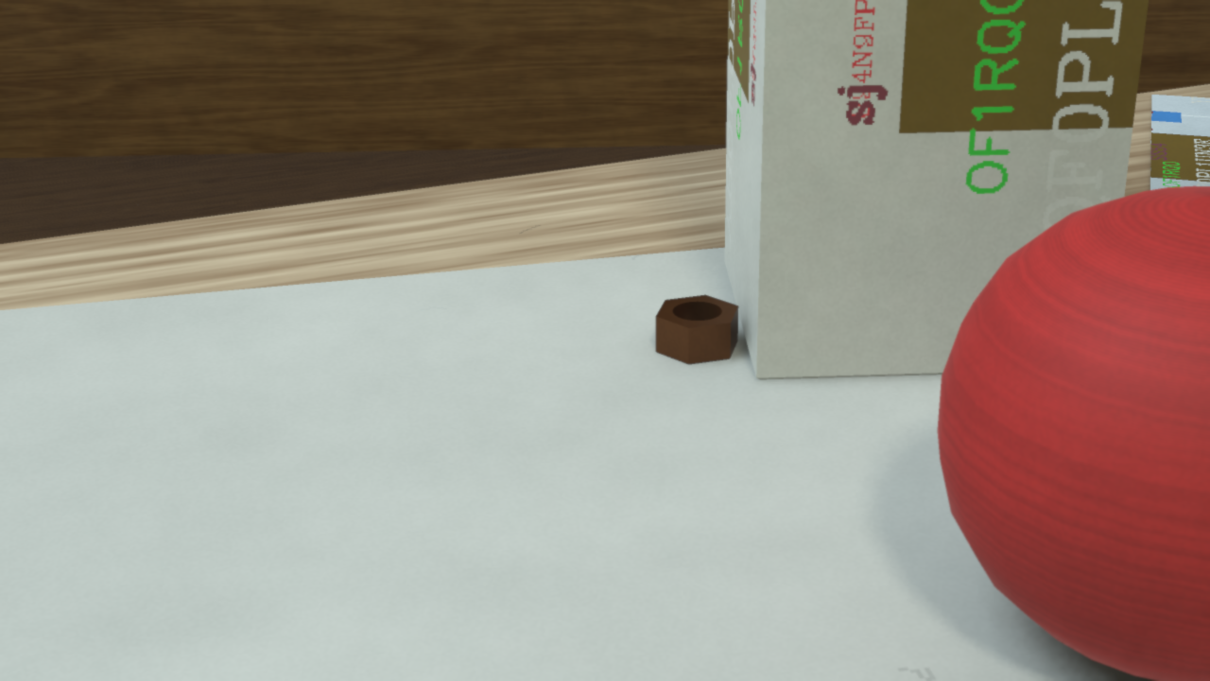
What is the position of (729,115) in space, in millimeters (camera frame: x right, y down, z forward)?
(28, -51, 358)

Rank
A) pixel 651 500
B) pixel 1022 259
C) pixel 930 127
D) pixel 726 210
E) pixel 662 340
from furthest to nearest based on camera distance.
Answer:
pixel 726 210, pixel 662 340, pixel 930 127, pixel 651 500, pixel 1022 259

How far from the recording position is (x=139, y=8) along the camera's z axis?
294.8 centimetres

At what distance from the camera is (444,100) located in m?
3.025

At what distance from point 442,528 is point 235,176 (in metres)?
2.768

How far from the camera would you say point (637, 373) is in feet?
1.062

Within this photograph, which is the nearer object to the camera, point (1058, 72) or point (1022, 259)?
point (1022, 259)

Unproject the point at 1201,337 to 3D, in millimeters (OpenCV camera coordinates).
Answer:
(73, 0, 193)

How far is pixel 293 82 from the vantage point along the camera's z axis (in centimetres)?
300.9

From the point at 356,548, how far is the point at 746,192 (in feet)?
0.383

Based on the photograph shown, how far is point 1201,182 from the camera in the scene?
42.9 centimetres

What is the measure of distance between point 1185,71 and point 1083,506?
3.054 metres

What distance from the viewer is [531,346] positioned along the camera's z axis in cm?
33.7

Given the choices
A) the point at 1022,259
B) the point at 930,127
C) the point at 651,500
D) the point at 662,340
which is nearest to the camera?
the point at 1022,259

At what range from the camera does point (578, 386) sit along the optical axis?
0.318 meters

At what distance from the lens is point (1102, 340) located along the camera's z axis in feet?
0.650

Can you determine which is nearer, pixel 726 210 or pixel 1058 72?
pixel 1058 72

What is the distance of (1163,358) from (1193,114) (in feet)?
1.067

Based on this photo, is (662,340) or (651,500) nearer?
(651,500)

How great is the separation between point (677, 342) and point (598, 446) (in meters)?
0.041

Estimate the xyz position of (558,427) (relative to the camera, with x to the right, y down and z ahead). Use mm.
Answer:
(-9, 17, 302)

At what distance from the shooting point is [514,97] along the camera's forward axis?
119.05 inches
